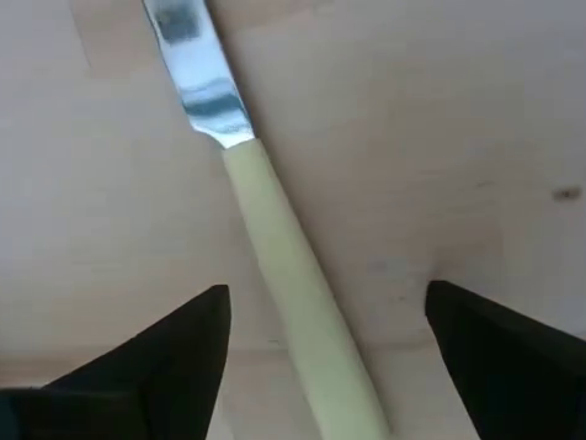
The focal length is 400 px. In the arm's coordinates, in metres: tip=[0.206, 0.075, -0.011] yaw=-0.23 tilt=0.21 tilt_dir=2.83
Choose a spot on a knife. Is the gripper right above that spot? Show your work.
Knife: pixel (276, 247)
Spot straight below the gripper: (328, 295)
Gap right in the image ≈ -0.014 m
Gap up in the image ≈ 0.014 m
Image right, in the arm's axes = (cos(yaw), sin(yaw)) = (cos(-0.23), sin(-0.23)) = (0.974, -0.228)
Image up, in the arm's axes = (-sin(yaw), cos(yaw)) = (0.228, 0.974)
Move = gap right × image right + gap up × image up = -0.014 × (0.974, -0.228) + 0.014 × (0.228, 0.974) = (-0.010, 0.017) m
New position = tip + move = (0.206, 0.075) + (-0.010, 0.017) = (0.196, 0.092) m
Distance to move = √((-0.010)² + 0.017²) = 0.01972 m
Lined up (within 0.02 m)? 0.01972 < 0.02, so yes
